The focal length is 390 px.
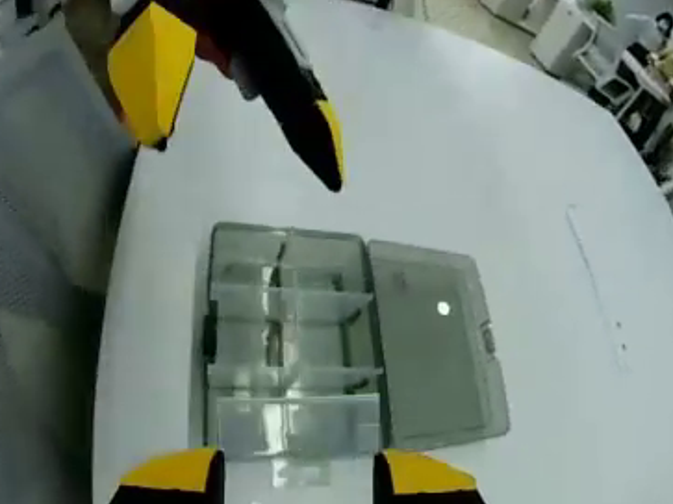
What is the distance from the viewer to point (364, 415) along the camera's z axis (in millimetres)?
250

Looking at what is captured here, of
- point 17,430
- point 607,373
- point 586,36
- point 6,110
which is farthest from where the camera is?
point 586,36

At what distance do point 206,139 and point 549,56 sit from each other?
12.817ft

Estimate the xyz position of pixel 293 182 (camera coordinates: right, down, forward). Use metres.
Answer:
(-0.041, -0.068, 0.378)

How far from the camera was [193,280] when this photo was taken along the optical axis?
29.4cm

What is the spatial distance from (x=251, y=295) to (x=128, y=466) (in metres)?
0.148

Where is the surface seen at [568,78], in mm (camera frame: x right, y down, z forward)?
(2333, -1746, 3141)

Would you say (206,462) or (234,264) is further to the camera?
(234,264)

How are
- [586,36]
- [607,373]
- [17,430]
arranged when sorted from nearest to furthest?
[17,430] → [607,373] → [586,36]

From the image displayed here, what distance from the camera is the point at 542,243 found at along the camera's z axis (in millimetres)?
462

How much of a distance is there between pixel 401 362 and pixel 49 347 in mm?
263

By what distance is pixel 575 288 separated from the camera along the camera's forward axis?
44.4 cm

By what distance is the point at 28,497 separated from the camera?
145mm

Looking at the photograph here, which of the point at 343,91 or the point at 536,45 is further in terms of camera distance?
the point at 536,45

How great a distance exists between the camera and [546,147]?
615 mm

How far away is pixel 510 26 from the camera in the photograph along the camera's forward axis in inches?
146.97

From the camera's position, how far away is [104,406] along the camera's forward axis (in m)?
0.222

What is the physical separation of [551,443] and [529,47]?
4.444 metres

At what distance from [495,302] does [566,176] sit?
1.179ft

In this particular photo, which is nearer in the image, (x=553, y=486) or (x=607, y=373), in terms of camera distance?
(x=553, y=486)

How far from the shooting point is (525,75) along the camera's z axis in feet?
2.618

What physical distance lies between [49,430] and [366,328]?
0.242 m

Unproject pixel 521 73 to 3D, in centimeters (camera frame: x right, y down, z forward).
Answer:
(44.9, -43.0, 79.5)
